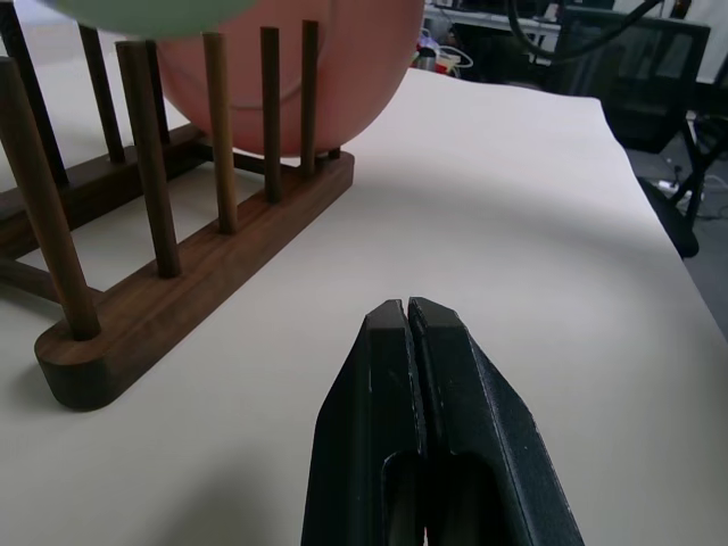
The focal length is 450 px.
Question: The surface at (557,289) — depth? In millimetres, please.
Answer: Maybe 213 millimetres.

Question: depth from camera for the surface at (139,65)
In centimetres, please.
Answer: It's 11.9 centimetres away.

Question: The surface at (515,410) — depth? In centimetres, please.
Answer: Approximately 6.6 centimetres.

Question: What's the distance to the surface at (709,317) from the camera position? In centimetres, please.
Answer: Depth: 21.2 centimetres.

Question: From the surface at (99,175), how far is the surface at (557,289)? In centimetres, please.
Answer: It comes to 23.1 centimetres.

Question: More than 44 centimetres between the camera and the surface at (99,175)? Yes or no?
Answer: No

